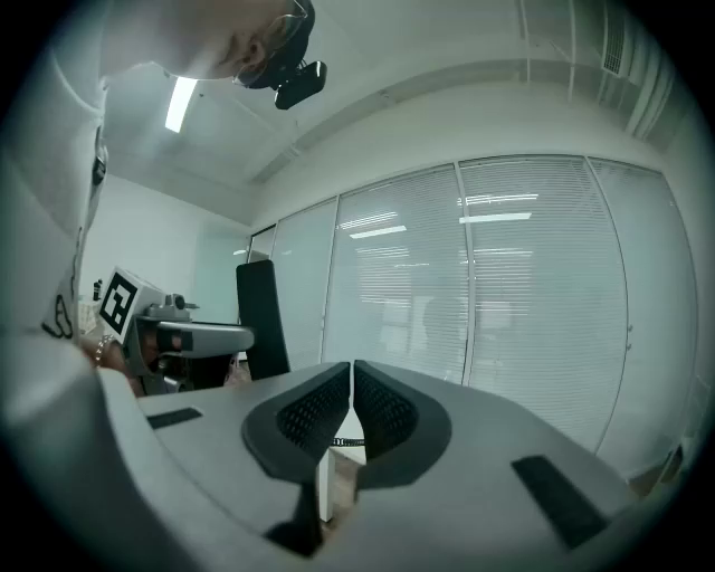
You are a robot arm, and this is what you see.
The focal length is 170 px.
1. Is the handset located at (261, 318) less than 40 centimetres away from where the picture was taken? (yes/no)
yes
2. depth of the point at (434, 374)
90.6 centimetres
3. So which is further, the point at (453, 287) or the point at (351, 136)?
the point at (351, 136)
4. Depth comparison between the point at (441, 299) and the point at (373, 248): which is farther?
the point at (373, 248)
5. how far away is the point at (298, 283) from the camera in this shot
166.8 centimetres
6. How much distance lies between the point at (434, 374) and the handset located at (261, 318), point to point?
106.8 centimetres
